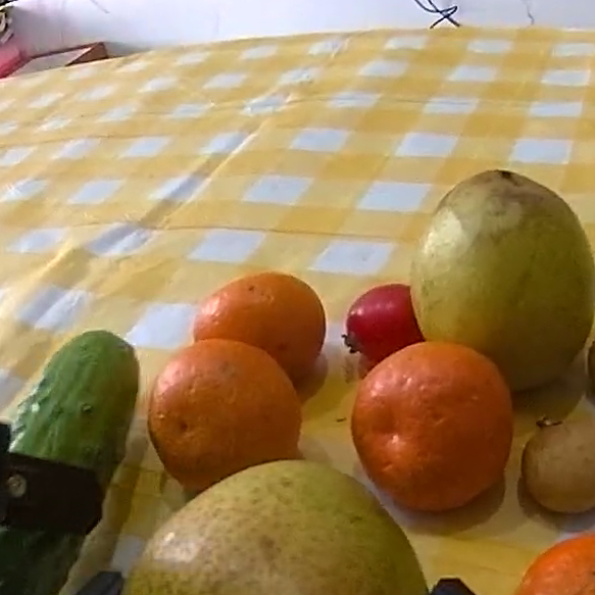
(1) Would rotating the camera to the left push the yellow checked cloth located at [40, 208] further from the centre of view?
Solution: no
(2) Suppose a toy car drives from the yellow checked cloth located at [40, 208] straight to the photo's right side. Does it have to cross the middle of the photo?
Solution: yes
